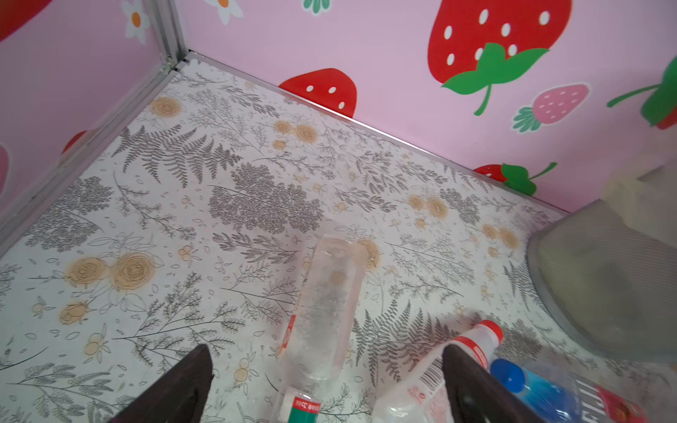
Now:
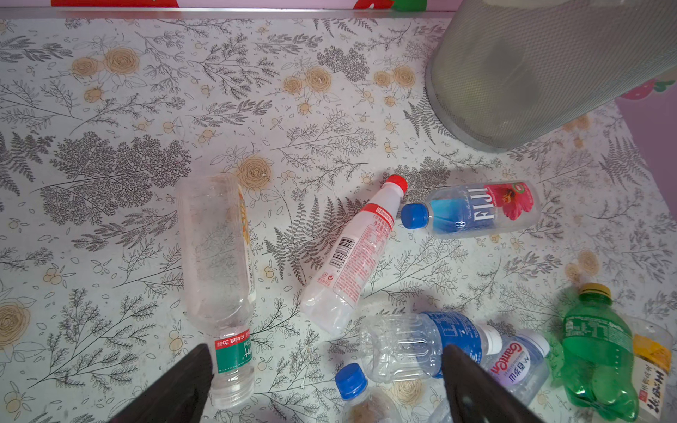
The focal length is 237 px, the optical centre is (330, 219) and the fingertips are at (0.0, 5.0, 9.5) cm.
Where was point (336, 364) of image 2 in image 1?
out of view
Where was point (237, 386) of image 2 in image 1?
out of view
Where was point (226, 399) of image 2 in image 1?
out of view
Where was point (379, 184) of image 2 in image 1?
[469, 322]
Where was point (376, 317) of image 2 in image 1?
out of view
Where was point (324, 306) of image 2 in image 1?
out of view
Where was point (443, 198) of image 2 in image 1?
[544, 374]
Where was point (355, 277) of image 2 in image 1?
[446, 410]
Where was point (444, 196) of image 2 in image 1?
[544, 371]
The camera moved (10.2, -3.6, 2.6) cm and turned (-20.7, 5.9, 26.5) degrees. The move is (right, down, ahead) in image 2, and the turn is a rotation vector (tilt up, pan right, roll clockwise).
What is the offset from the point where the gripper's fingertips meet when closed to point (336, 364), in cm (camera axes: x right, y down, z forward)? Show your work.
Same point in image 1: out of view, so can't triangulate
Estimated depth ≈ 27.6 cm
Right of the camera ≈ 0.7 cm
Down from the camera ≈ 15.8 cm
From the fingertips = (right, down, depth) - fingertips = (0.7, 15.8, 27.6) - (0.0, 5.0, 9.5) = (0.7, 10.8, 18.1) cm
Would the fingertips close on that exact spot? no
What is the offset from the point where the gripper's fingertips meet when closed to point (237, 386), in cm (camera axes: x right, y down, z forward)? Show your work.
Same point in image 1: out of view, so can't triangulate
Estimated depth ≈ 21.7 cm
Right of the camera ≈ -8.5 cm
Down from the camera ≈ 14.3 cm
From the fingertips = (right, down, depth) - fingertips = (-8.5, 14.3, 21.7) - (0.0, 5.0, 9.5) = (-8.5, 9.3, 12.2) cm
Would the fingertips close on that exact spot? no
